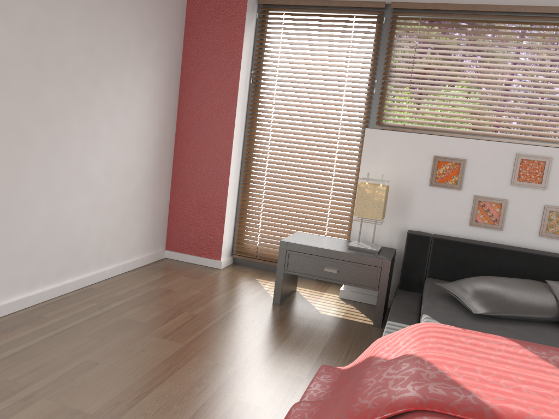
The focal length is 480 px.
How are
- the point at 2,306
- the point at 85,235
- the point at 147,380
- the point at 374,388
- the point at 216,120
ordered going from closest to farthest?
1. the point at 374,388
2. the point at 147,380
3. the point at 2,306
4. the point at 85,235
5. the point at 216,120

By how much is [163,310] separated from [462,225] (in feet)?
6.43

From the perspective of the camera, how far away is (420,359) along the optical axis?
1.69 m

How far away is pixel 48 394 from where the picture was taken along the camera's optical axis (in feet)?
5.99

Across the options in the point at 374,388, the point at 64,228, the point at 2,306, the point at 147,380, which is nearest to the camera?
the point at 374,388

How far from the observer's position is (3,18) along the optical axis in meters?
2.23

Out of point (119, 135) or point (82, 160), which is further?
point (119, 135)

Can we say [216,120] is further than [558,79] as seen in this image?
Yes

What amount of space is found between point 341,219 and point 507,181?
1.18 metres

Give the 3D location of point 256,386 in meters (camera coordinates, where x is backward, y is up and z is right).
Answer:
(-2.06, -0.76, -0.10)

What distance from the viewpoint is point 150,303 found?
114 inches

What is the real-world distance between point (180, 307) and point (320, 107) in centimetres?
180

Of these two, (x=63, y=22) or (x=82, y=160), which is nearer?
(x=63, y=22)

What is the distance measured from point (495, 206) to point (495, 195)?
70mm

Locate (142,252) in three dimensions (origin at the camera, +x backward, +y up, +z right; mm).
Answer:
(-3643, -327, -1033)

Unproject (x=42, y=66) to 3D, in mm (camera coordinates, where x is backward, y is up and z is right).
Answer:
(-2484, 732, -1217)

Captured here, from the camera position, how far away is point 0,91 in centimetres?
228

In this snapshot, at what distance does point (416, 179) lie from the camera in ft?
10.5

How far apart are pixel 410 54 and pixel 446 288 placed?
1.72 meters

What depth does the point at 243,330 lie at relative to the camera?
2.64 metres

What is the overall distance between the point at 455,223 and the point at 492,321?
0.96 m

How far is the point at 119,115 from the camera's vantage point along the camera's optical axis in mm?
3136

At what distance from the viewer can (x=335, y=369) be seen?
227cm
